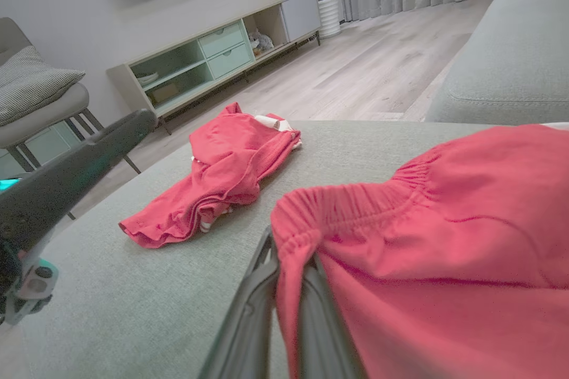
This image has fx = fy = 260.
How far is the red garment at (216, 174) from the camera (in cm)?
29.9
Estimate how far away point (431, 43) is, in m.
1.721
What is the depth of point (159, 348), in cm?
18.8
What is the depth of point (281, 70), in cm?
235.1
